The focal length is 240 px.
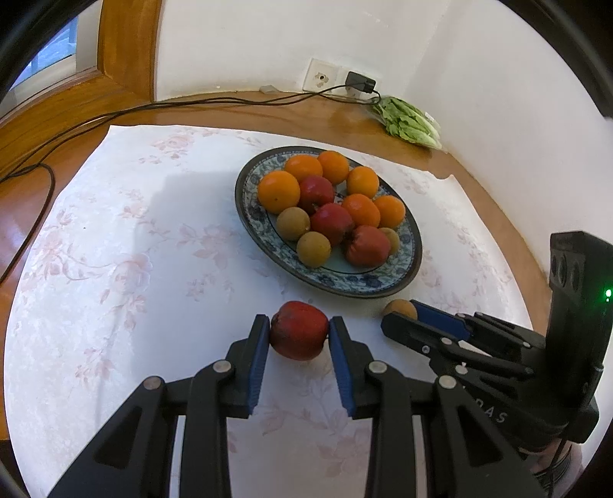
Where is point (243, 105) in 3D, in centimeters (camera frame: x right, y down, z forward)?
(-9.3, -27.2, 33.7)

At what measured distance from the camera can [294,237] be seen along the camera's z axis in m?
0.164

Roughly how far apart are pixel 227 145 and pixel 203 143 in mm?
29

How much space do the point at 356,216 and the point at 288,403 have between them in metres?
0.141

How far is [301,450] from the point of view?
0.341 ft

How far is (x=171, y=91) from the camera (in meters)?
0.299

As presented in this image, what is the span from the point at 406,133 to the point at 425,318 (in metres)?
0.475

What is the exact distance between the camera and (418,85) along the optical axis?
545 mm

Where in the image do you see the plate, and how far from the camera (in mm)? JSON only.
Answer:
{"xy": [416, 264], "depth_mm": 185}

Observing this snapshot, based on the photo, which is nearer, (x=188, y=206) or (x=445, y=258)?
(x=188, y=206)

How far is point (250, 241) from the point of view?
0.563ft

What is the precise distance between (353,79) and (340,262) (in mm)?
541

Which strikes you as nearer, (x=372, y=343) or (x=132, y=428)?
(x=132, y=428)

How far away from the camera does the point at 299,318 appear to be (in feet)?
0.362

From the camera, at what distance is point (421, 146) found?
478mm

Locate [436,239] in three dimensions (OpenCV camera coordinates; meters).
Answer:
(0.169, -0.027, 0.248)

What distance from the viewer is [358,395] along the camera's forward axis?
69 millimetres

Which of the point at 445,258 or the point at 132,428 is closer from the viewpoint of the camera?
the point at 132,428
